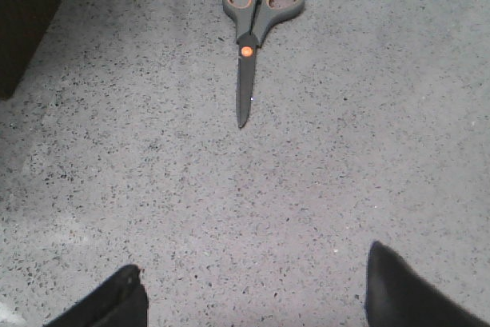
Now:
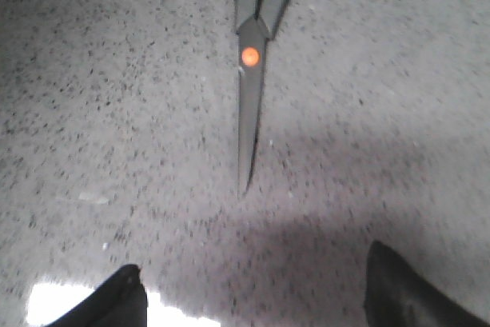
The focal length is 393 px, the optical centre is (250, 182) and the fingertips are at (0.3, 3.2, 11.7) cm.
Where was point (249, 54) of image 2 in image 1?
[245, 49]
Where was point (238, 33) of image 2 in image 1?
[238, 43]
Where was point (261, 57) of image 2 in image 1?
[254, 53]
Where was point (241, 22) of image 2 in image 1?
[239, 35]
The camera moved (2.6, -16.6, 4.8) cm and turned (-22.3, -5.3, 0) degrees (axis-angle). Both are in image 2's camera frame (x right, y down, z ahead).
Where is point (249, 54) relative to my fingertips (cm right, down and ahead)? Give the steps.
Match in image 1: (245, 49)
Lens distortion: small
Corrected for the turn = (245, 49) rotated by (22.3, 5.3, 0) degrees = (285, -161)
Parallax in y = -161 − 54 = -215 px
Pixels from centre = -161 − 182 = -343 px
Depth = (focal length × move down − pixels from centre × move ahead) ÷ parallax = (393 × (-16.6) − (-343) × 4.8) ÷ (-215) = (-6523.8 − (-1646.4)) ÷ (-215) = -4877.4 ÷ (-215) = 22.7 cm
Right of the camera = (x − centre x) × depth ÷ focal length = (249 − 250) × 22.7 ÷ 393 = -0.1 cm
Down from the camera = (y − centre y) × depth ÷ focal length = (54 − 182) × 22.7 ÷ 393 = -7.4 cm
Offset = (right, down, depth) − fingertips = (-0.1, -7.4, 22.7) − (0.3, 3.2, 11.7) = (-0.4, -10.6, 11.0) cm
If I closed now, would that point be between the fingertips? no
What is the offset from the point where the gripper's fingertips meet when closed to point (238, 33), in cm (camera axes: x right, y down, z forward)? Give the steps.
Match in image 1: (238, 43)
Lens distortion: small
Corrected for the turn = (238, 43) rotated by (22.3, 5.3, 0) degrees = (277, -170)
Parallax in y = -170 − 33 = -203 px
Pixels from centre = -170 − 182 = -352 px
Depth = (focal length × move down − pixels from centre × move ahead) ÷ parallax = (393 × (-16.6) − (-352) × 4.8) ÷ (-203) = (-6523.8 − (-1689.6)) ÷ (-203) = -4834.2 ÷ (-203) = 23.8 cm
Right of the camera = (x − centre x) × depth ÷ focal length = (238 − 250) × 23.8 ÷ 393 = -0.7 cm
Down from the camera = (y − centre y) × depth ÷ focal length = (33 − 182) × 23.8 ÷ 393 = -9.0 cm
Offset = (right, down, depth) − fingertips = (-0.7, -9.0, 23.8) − (0.3, 3.2, 11.7) = (-1.0, -12.2, 12.1) cm
If I closed now, would that point be between the fingertips? no
